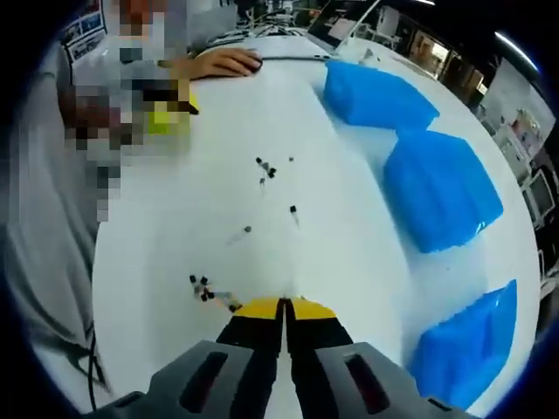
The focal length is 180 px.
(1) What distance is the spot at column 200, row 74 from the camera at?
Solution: 26.1 cm, roughly.
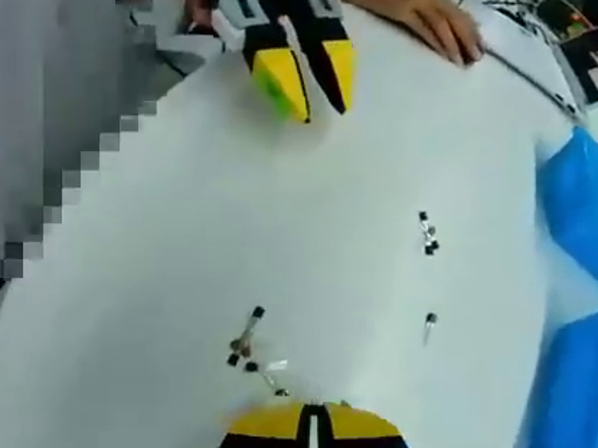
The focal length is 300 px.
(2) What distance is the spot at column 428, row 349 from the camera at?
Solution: 13.8 cm, roughly.
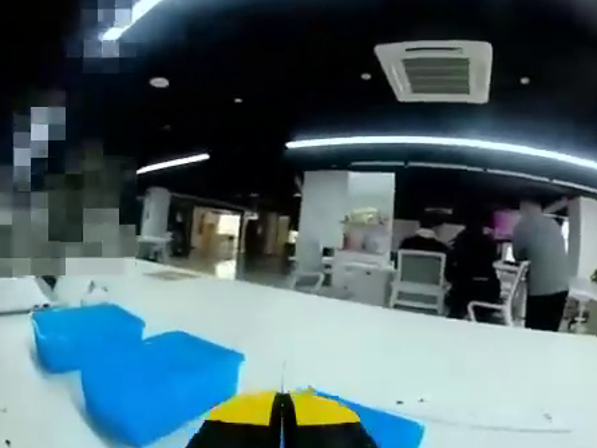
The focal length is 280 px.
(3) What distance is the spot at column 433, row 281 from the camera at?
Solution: 223.8 cm, roughly.
